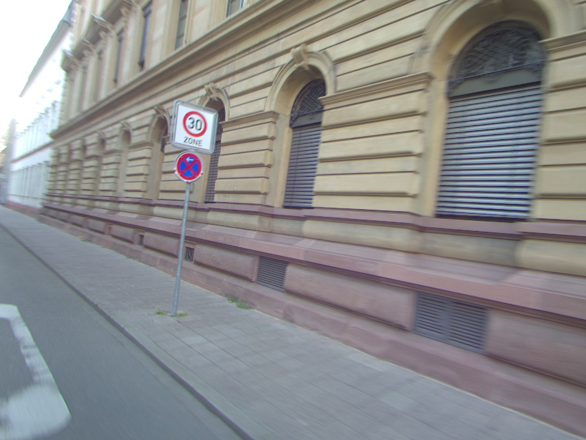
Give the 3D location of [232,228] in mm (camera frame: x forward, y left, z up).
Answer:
(7685, 1286, -188)

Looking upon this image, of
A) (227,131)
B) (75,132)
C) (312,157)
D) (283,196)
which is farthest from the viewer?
(75,132)

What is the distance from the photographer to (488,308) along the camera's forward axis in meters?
3.82

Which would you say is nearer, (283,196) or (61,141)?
(283,196)

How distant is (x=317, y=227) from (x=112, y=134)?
41.6ft

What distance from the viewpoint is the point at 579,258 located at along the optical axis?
3.32m

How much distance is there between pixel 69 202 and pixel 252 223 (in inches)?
665

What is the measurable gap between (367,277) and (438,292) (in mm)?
1046

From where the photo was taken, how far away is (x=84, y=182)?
18.1 meters

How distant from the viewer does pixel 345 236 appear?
543 centimetres

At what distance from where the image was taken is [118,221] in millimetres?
13118

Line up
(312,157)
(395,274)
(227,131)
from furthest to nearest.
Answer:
(227,131)
(312,157)
(395,274)

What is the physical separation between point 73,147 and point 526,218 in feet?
74.1

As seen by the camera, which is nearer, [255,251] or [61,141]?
[255,251]

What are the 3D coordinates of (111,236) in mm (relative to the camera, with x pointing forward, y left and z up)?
(13389, 6637, -600)

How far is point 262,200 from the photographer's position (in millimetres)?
7236

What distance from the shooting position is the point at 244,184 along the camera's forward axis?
763cm

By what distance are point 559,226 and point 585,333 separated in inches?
37.9

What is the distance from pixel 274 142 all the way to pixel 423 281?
4263 mm

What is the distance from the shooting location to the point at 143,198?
1205 cm

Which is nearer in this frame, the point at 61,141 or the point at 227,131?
the point at 227,131

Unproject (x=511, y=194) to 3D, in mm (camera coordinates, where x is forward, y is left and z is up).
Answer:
(4309, -2634, 297)

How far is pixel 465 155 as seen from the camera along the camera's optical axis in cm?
479
